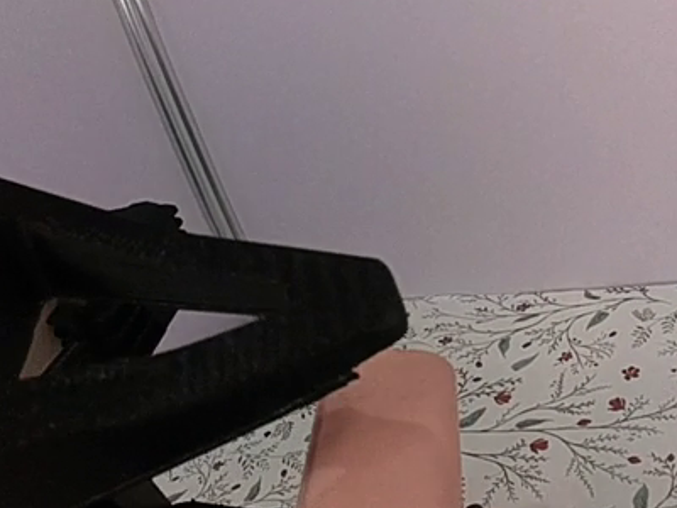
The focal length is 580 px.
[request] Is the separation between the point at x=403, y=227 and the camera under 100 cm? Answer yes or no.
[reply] Yes
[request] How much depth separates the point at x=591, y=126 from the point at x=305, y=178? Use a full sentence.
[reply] Behind the point at x=591, y=126, at a greater camera distance, sits the point at x=305, y=178, by 21.4 cm.
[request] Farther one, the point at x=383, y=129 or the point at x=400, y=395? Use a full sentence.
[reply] Depth comparison of the point at x=383, y=129 and the point at x=400, y=395: the farther is the point at x=383, y=129.
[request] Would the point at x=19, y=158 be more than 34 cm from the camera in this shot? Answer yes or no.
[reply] Yes
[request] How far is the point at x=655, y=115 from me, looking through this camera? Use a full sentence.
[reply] Relative to the camera, the point at x=655, y=115 sits at a depth of 46.6 cm.
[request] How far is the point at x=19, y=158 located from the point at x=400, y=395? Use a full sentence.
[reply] In the real scene, the point at x=19, y=158 and the point at x=400, y=395 are separated by 63.0 cm, point to point.
